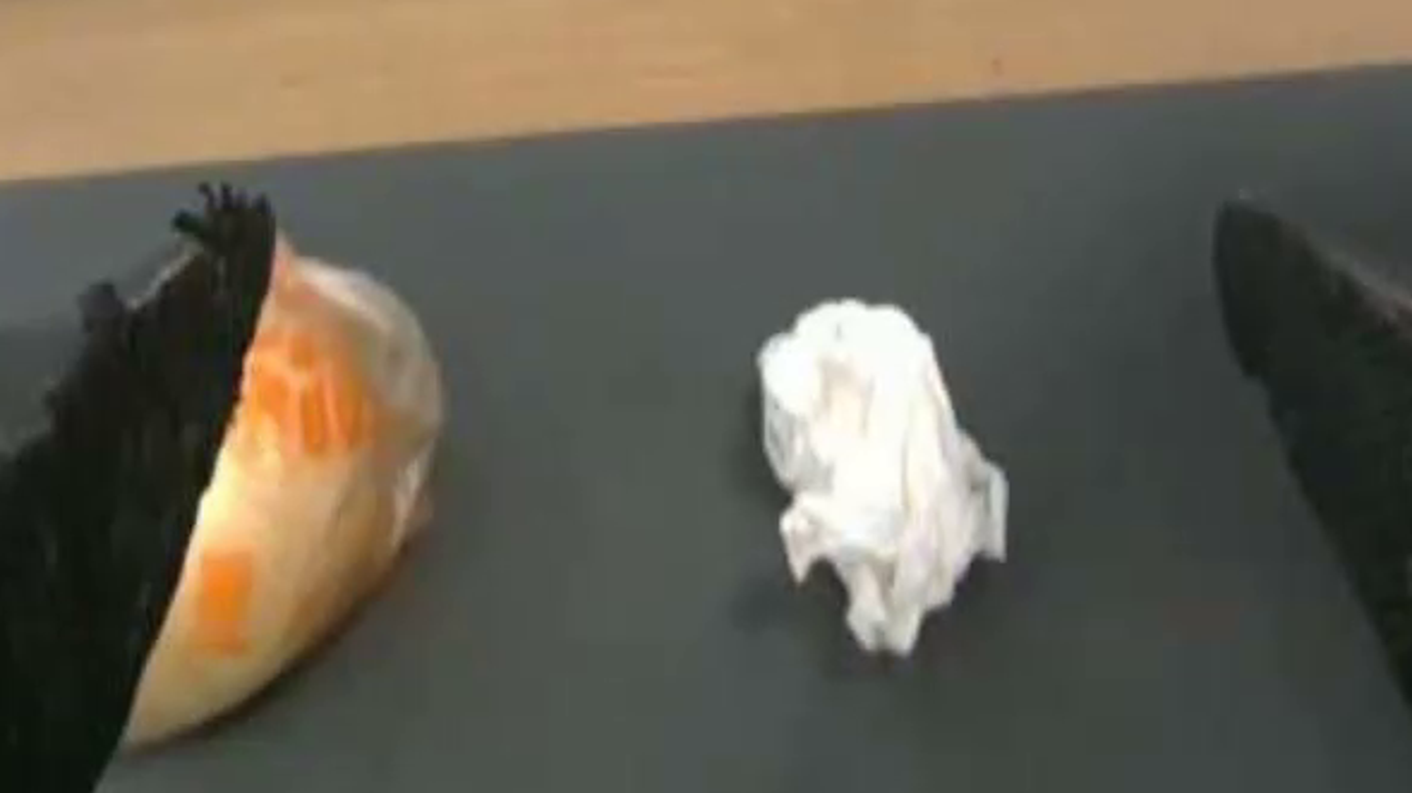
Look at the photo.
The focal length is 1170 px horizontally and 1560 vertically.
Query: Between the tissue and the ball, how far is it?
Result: 0.115 m
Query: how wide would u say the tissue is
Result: 0.038 m
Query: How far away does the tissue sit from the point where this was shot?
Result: 0.226 m
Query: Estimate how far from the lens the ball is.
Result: 0.228 m
